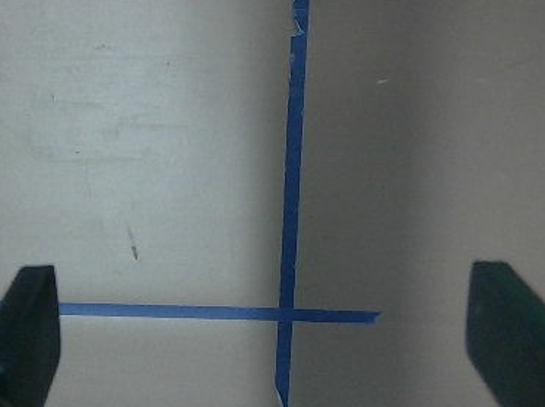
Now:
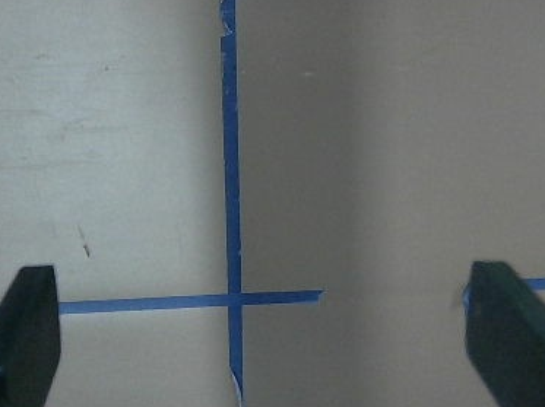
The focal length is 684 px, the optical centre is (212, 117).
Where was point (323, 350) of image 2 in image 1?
[376, 375]
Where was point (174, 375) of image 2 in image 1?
[216, 388]
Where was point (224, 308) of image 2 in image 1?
[273, 323]
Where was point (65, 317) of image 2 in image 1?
[105, 319]
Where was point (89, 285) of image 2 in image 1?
[135, 288]
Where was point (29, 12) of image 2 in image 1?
[92, 0]
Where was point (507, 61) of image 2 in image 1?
out of view
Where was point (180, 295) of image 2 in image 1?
[228, 305]
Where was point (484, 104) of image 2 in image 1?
out of view
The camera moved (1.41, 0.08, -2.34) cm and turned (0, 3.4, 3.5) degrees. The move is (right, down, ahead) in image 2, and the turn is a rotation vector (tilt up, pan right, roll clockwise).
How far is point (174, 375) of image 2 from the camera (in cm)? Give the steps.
In image 1: (216, 388)
Lens distortion: small
With the camera's turn undone = (216, 388) rotated by (0, -3.4, -3.5) degrees = (192, 389)
Disparity in x = 192 − 174 = 18 px
Pixels from centre = 192 − 212 = -20 px
Depth = (focal length × move right − pixels from centre × move ahead) ÷ disparity = (684 × 1.41 − (-20) × (-2.34)) ÷ 18 = (964.44 − 46.8) ÷ 18 = 917.64 ÷ 18 = 51.0 cm
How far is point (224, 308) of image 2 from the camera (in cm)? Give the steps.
In image 1: (273, 323)
Lens distortion: small
With the camera's turn undone = (273, 323) rotated by (0, -3.4, -3.5) degrees = (245, 319)
Disparity in x = 245 − 224 = 21 px
Pixels from centre = 245 − 212 = 33 px
Depth = (focal length × move right − pixels from centre × move ahead) ÷ disparity = (684 × 1.41 − 33 × (-2.34)) ÷ 21 = (964.44 − (-77.22)) ÷ 21 = 1041.66 ÷ 21 = 49.6 cm
